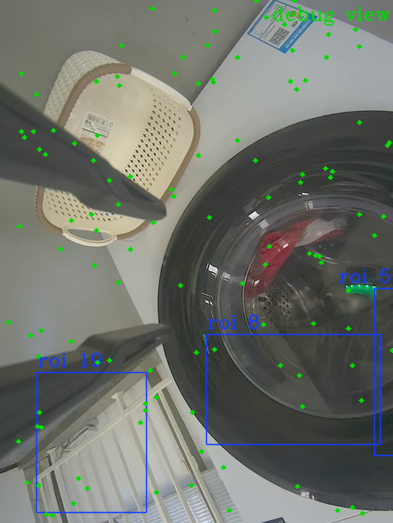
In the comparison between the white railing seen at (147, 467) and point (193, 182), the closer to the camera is point (193, 182).
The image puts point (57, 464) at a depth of 2084 mm.
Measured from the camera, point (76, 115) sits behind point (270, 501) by 100 mm.
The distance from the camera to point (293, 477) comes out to 323 mm.
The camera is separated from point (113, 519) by 1682 mm.
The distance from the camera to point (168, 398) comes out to 1676 mm.
